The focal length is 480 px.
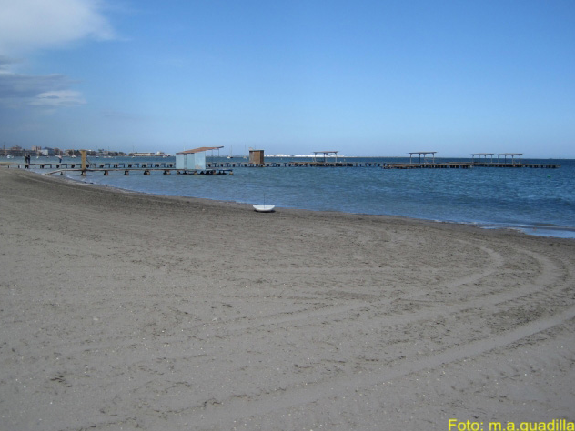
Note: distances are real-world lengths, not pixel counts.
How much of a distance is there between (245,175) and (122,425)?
2037 inches

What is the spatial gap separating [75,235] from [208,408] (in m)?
6.21

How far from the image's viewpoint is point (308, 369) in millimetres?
3547

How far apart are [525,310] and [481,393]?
2225mm

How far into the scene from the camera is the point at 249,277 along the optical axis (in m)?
5.93

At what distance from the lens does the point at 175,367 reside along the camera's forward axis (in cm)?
345

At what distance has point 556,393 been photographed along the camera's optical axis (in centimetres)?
347

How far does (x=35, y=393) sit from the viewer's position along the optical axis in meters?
3.04

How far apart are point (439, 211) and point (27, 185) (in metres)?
18.7

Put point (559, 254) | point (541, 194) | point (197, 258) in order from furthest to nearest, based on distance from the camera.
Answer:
point (541, 194) → point (559, 254) → point (197, 258)

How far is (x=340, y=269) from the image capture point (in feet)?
22.0

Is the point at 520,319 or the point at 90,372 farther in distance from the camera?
the point at 520,319

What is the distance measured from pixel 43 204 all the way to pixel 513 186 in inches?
1405

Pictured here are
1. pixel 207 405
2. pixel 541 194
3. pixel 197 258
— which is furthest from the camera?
pixel 541 194

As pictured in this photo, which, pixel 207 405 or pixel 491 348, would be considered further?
pixel 491 348

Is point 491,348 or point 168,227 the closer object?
point 491,348

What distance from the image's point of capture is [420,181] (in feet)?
153

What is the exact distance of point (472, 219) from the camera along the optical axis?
15874 millimetres

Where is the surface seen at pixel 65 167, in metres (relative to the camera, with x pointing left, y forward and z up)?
(27.55, 59.18, 5.91)

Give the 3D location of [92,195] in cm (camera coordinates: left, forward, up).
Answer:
(781, 1916, 82)

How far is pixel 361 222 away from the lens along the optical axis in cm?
1309

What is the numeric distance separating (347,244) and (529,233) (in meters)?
6.32

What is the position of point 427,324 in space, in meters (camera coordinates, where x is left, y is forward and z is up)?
(-1.32, 4.61, -1.03)
